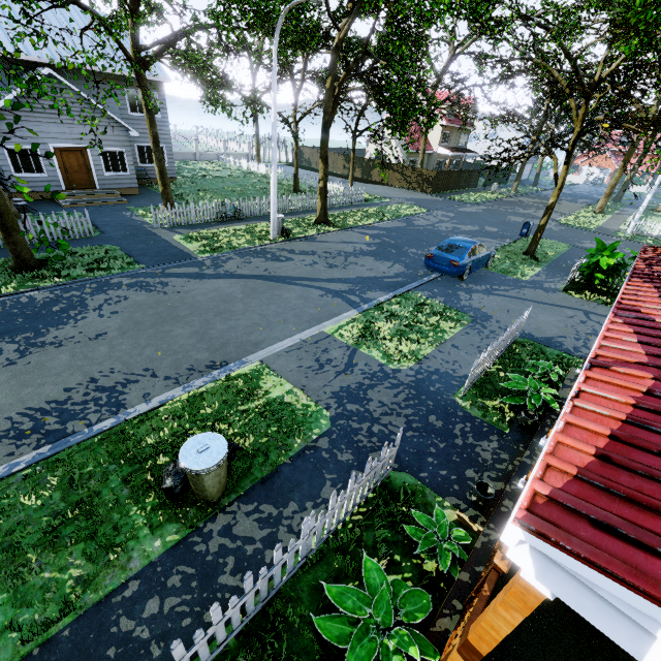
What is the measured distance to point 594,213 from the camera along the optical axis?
33.5 m

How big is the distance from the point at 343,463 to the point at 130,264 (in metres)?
11.2

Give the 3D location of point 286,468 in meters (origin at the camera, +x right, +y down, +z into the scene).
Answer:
(-0.75, 2.37, 5.68)

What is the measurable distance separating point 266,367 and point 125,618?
4.95 m

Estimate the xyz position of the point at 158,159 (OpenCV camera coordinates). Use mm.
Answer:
(-8536, -8485, 16406)

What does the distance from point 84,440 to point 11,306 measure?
20.6ft

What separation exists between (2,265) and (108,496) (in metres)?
10.8

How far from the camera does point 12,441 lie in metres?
5.76

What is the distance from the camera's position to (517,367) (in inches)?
349

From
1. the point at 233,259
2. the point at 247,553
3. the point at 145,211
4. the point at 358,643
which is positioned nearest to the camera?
the point at 358,643

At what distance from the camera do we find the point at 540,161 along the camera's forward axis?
4725cm

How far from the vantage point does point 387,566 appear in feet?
14.8

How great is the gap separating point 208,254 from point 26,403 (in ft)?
29.3

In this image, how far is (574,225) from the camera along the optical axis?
27188 mm

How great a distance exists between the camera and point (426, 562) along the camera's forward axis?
4.59 metres

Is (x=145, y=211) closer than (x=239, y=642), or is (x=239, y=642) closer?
(x=239, y=642)

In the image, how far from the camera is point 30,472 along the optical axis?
5328mm

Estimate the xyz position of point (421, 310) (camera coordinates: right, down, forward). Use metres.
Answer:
(3.09, -0.68, 11.19)

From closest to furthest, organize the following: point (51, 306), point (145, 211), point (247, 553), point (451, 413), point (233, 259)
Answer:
point (247, 553) → point (451, 413) → point (51, 306) → point (233, 259) → point (145, 211)

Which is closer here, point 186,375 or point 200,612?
point 200,612

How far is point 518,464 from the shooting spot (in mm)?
5812

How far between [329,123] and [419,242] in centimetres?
773

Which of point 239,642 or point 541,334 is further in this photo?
point 541,334
